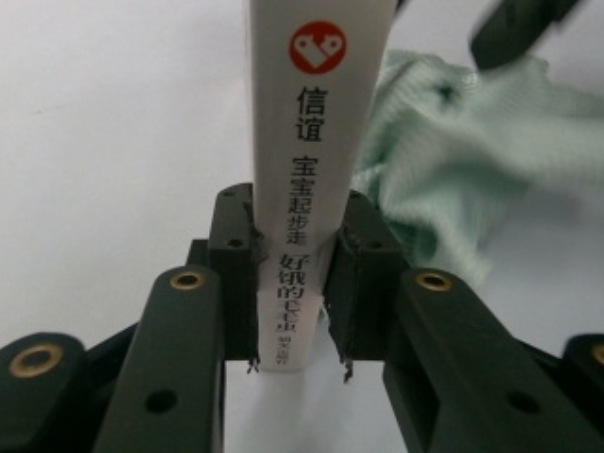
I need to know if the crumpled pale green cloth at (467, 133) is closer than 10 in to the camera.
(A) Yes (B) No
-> A
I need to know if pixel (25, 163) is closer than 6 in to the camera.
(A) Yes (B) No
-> B
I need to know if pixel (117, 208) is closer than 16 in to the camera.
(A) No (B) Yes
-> B
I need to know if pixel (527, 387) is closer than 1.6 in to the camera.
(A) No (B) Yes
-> A
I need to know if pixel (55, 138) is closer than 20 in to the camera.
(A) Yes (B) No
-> A
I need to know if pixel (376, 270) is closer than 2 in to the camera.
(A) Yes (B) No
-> B
